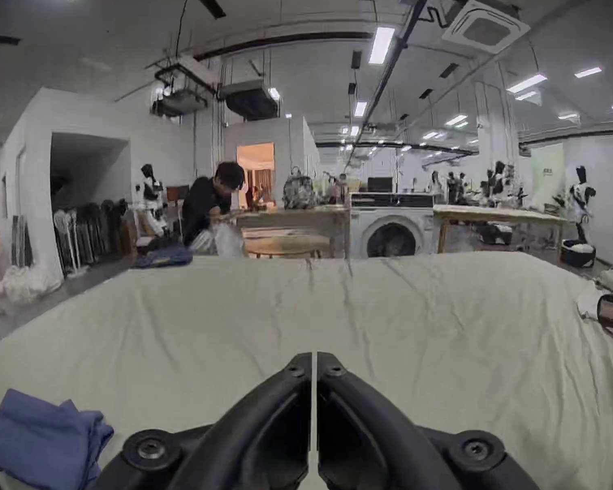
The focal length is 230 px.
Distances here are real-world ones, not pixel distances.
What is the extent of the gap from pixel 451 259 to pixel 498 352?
627 mm

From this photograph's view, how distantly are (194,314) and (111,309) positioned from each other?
0.940 feet

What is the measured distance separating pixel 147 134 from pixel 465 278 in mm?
6177

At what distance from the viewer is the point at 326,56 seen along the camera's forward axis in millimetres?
5586

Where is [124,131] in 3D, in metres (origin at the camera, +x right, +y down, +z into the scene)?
(-3.813, -2.416, 3.490)

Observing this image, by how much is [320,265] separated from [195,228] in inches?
47.48

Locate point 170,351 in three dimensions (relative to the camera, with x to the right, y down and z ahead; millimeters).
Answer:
(-268, 207, 372)

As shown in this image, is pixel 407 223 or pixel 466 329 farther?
pixel 407 223

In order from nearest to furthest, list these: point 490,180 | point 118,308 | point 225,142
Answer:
point 118,308 → point 490,180 → point 225,142

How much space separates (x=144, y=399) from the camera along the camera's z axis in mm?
248

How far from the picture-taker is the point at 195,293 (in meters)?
0.638

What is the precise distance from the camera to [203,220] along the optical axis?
65.05 inches

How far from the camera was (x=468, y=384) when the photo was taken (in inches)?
10.56

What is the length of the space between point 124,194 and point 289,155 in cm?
442.7

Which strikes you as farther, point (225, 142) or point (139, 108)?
point (225, 142)

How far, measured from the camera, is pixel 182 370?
32.9 cm

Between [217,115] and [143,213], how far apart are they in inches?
160.14

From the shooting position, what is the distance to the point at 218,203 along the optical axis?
5.556 feet

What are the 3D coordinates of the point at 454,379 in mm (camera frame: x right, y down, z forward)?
(242, 220, 286)

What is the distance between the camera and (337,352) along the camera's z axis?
39.3 centimetres

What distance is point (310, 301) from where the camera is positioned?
1.969ft

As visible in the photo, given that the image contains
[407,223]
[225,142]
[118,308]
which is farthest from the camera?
[225,142]

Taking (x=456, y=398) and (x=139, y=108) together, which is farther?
(x=139, y=108)
